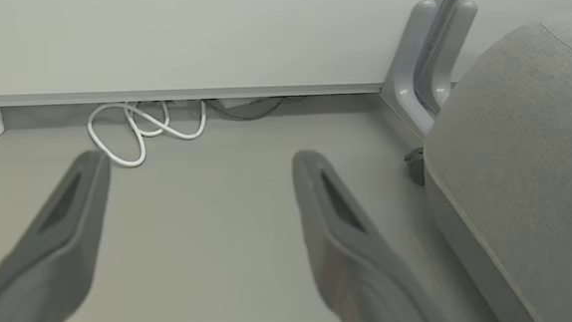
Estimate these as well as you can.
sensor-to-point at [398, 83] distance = 88.1cm
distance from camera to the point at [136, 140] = 75.6cm
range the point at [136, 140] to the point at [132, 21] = 19.7cm
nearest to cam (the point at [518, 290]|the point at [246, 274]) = the point at [518, 290]
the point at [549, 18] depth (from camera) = 56.9cm
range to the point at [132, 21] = 64.8cm
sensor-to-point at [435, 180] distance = 65.2cm
